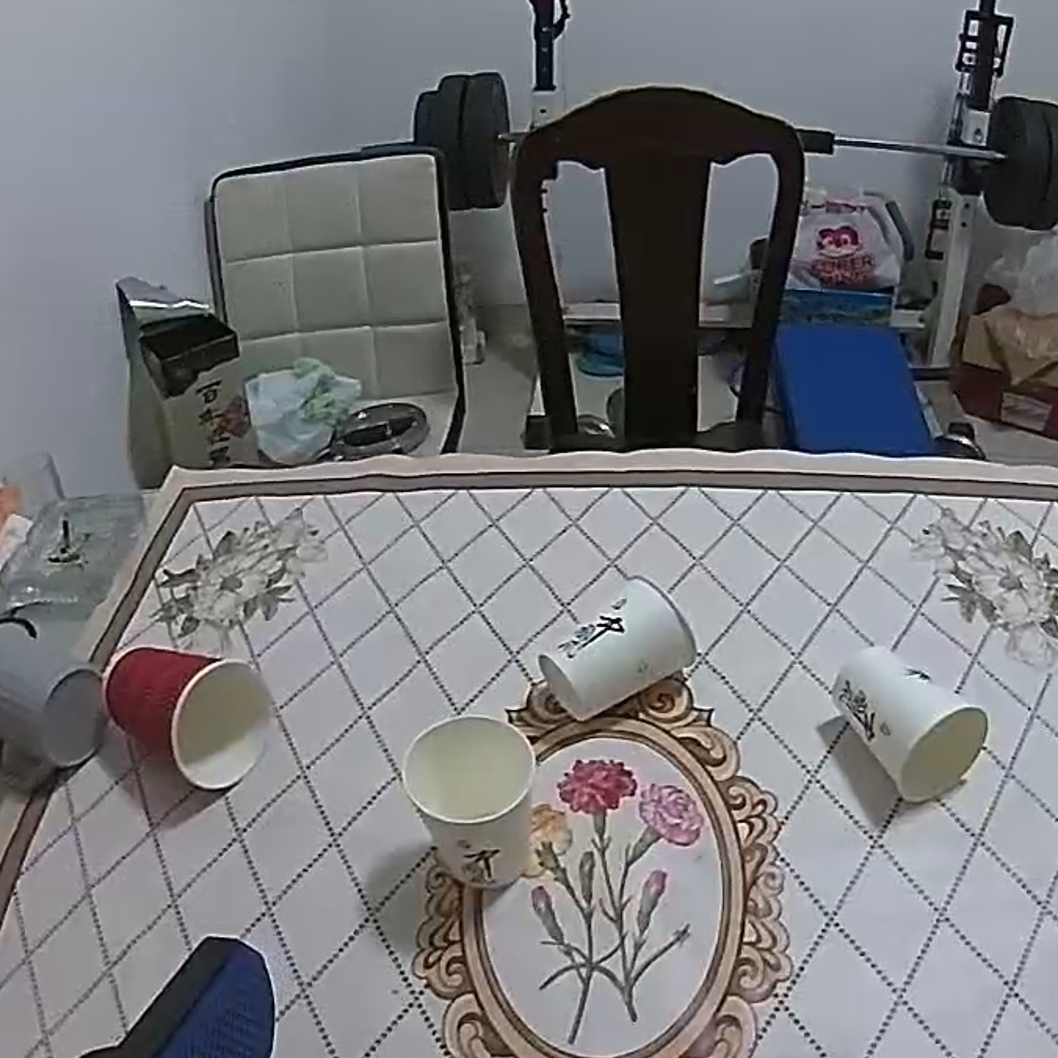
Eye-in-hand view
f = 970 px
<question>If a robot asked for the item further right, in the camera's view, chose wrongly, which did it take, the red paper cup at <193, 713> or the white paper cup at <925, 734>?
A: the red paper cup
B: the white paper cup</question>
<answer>A</answer>
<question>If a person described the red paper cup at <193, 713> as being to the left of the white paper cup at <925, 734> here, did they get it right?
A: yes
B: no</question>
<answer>A</answer>
